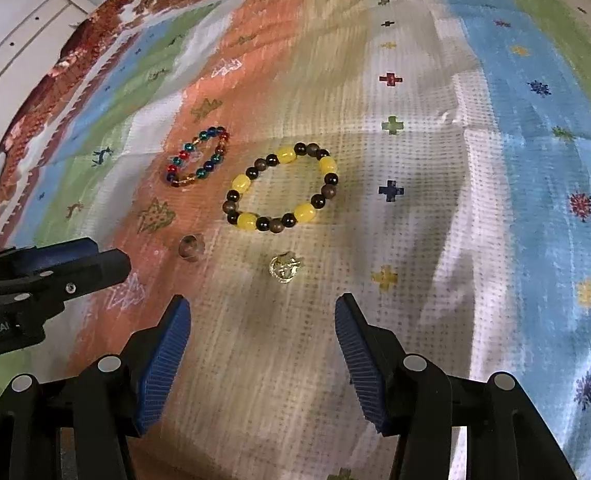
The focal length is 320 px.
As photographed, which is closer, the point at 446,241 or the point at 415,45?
the point at 446,241

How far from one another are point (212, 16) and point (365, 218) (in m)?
0.457

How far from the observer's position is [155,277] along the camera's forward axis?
0.226 meters

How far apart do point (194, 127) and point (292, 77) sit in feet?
0.364

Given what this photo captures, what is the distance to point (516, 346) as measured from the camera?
5.29 inches

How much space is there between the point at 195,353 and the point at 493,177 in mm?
225

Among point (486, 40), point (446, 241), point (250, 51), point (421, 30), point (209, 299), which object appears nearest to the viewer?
point (446, 241)

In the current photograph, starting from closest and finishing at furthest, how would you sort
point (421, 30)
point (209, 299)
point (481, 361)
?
point (481, 361), point (209, 299), point (421, 30)

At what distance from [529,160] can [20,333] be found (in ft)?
0.966

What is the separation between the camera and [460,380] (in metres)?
0.076

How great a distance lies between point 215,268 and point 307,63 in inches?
8.72

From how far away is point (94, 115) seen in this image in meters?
0.406

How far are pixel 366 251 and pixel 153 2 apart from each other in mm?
874

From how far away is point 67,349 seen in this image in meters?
0.212

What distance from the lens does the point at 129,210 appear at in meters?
0.268

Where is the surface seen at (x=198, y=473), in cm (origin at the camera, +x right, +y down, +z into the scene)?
(-5.5, 14.4, 14.9)

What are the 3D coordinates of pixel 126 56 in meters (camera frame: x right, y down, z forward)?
(-0.334, -0.371, 0.497)

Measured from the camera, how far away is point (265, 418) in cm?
15.9

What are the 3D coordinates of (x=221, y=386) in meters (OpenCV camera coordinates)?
(-0.043, 0.089, 0.173)

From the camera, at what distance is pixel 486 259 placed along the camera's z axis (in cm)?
16.0

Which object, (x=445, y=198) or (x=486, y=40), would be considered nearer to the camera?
(x=445, y=198)

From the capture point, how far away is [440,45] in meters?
0.239
